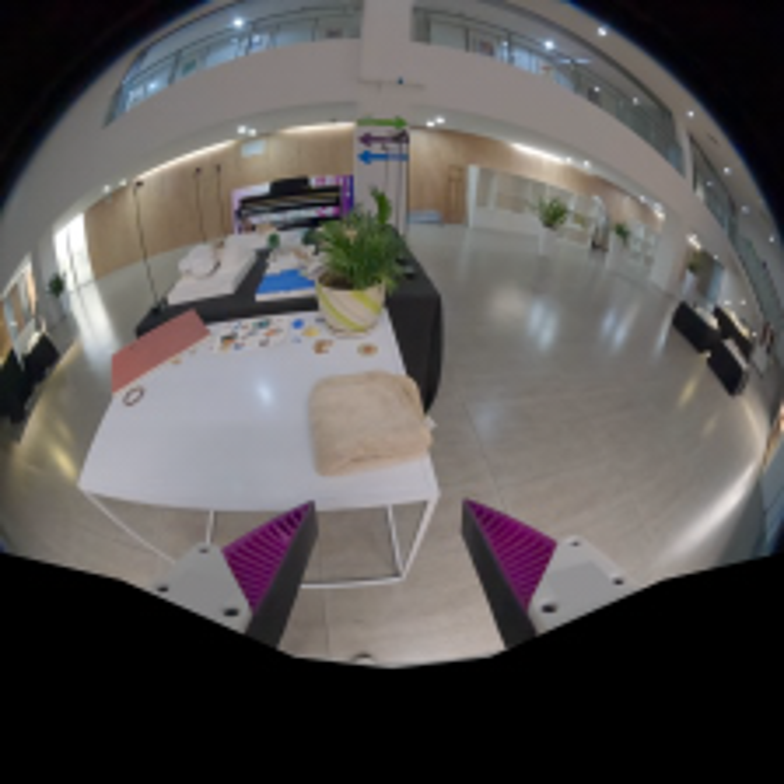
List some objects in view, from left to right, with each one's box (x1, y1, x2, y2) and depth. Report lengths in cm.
1. brown ring: [122, 388, 144, 406]; 58.2 cm
2. white folded cloth: [178, 245, 217, 276]; 103.1 cm
3. blue book: [256, 270, 315, 301]; 103.6 cm
4. potted green plant: [301, 228, 318, 252]; 155.9 cm
5. beige folded towel: [308, 371, 430, 476]; 55.1 cm
6. potted green plant: [315, 189, 406, 336]; 63.6 cm
7. potted green plant: [536, 196, 570, 256]; 375.6 cm
8. potted green plant: [606, 220, 630, 266]; 404.8 cm

